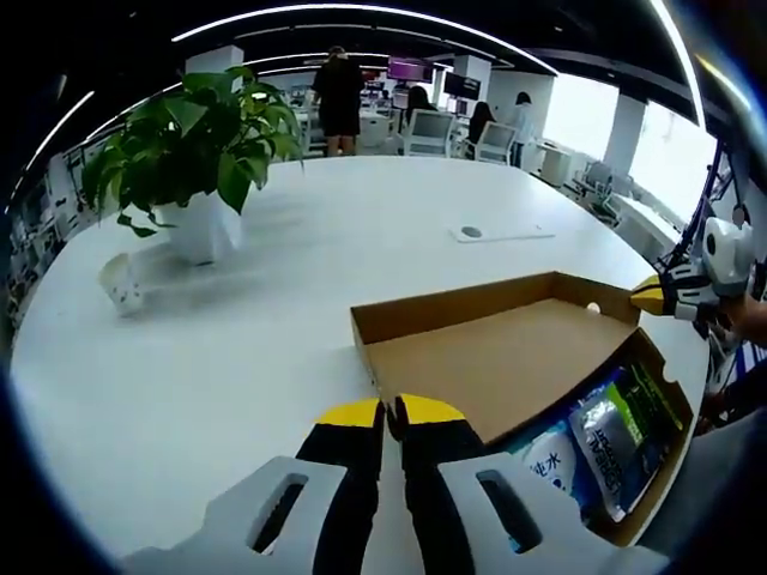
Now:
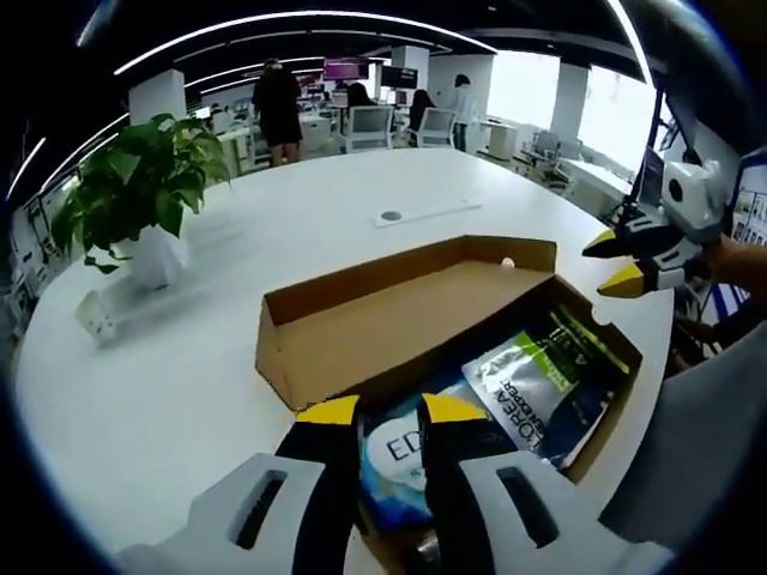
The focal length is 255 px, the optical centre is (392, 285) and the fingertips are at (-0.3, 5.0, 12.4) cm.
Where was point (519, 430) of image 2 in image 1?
[605, 479]
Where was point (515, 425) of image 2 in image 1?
[603, 475]
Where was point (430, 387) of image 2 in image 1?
[530, 432]
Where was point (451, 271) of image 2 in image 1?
[537, 307]
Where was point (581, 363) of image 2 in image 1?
[650, 416]
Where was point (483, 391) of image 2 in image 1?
[583, 441]
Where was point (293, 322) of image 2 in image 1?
[383, 343]
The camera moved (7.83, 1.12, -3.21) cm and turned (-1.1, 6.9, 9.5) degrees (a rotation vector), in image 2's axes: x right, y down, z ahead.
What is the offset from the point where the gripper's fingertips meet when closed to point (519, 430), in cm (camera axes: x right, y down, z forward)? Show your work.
In image 1: (605, 479)
Lens distortion: too large to triangulate
Estimated depth ≈ 15.0 cm
Right of the camera ≈ 9.5 cm
Down from the camera ≈ 10.8 cm
Offset = (right, down, depth) − fingertips = (9.5, 10.8, 15.0) − (-0.3, 5.0, 12.4) = (9.8, 5.8, 2.6) cm
Between the fingers? no
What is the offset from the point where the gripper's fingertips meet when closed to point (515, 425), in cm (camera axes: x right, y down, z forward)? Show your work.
In image 1: (603, 475)
Lens distortion: too large to triangulate
Estimated depth ≈ 15.2 cm
Right of the camera ≈ 9.2 cm
Down from the camera ≈ 10.4 cm
Offset = (right, down, depth) − fingertips = (9.2, 10.4, 15.2) − (-0.3, 5.0, 12.4) = (9.5, 5.4, 2.8) cm
Between the fingers? no
